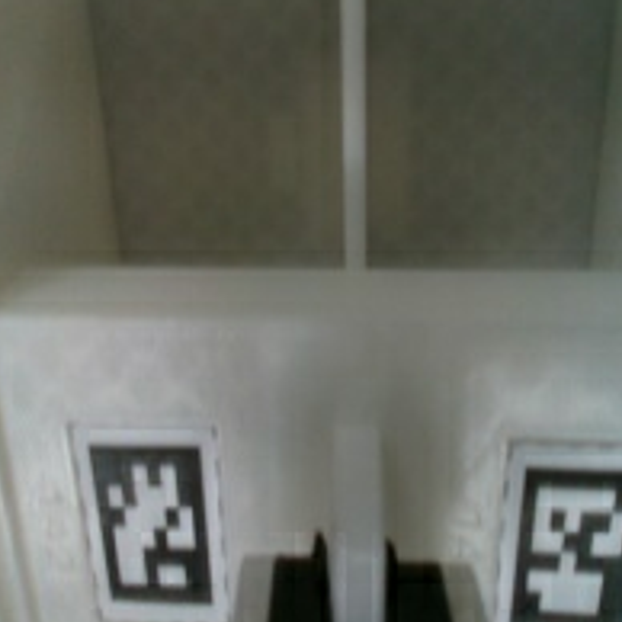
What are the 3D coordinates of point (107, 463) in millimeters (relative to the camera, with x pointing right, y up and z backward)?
(-36, -15, -90)

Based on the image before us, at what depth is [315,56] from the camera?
0.123 metres

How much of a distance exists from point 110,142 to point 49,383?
0.055 meters

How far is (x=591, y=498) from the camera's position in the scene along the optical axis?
3.23 inches

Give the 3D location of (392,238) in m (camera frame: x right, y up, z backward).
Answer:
(0.021, 0.011, -0.132)

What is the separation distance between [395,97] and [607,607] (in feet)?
0.248

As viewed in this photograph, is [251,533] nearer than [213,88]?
Yes

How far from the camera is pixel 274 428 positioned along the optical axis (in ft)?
0.281

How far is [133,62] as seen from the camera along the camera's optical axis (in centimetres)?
12.7

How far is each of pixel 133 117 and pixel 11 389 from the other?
5.5 cm

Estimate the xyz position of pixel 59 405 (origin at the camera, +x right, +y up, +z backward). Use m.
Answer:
(-0.043, -0.009, -0.088)

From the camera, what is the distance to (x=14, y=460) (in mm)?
92

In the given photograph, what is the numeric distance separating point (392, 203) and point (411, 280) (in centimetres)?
4.8

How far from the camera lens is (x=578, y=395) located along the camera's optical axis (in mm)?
78

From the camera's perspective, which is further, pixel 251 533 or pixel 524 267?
pixel 524 267

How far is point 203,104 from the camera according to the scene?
0.128 m

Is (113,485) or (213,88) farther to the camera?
(213,88)

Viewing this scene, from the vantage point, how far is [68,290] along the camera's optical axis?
89mm

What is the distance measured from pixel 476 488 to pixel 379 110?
6.1cm

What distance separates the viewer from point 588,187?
0.412 ft

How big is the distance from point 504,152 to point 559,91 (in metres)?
0.014
